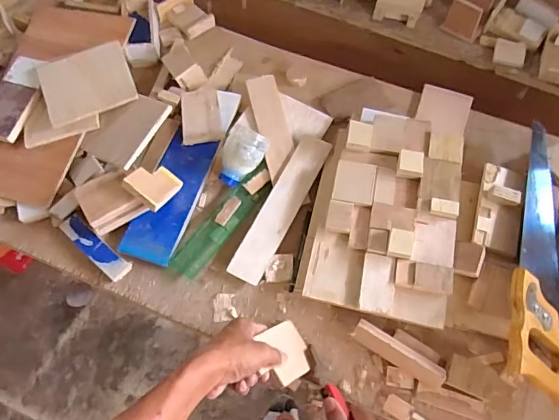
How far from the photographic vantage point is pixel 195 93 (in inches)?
29.13

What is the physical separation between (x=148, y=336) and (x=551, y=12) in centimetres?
128.1

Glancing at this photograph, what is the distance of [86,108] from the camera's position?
68.9cm

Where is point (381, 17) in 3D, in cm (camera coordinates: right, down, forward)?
(19.2, -36.1, 82.0)

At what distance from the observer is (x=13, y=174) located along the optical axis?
0.69 m

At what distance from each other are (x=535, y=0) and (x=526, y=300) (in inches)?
22.29

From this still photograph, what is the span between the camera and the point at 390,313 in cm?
59.0

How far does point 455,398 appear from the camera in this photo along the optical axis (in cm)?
57.4

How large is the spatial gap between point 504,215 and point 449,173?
0.10 meters

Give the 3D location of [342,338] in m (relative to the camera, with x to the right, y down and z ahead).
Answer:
(0.089, 0.180, 0.613)

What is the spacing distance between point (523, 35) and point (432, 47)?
15.4cm

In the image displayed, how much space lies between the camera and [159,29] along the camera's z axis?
0.83m

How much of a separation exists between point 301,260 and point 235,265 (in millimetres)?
97

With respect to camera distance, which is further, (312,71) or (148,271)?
(312,71)

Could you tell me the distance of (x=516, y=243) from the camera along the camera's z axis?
0.61 metres

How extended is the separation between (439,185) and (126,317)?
1.08 metres

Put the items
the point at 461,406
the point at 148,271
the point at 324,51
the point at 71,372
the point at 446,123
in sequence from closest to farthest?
the point at 461,406 < the point at 148,271 < the point at 446,123 < the point at 324,51 < the point at 71,372

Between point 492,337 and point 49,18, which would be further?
point 49,18

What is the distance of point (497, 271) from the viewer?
1.981ft

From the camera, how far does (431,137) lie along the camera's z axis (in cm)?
68.7

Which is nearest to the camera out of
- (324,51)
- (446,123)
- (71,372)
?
(446,123)

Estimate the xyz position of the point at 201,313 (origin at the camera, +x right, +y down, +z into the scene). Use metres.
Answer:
(-0.112, 0.149, 0.630)
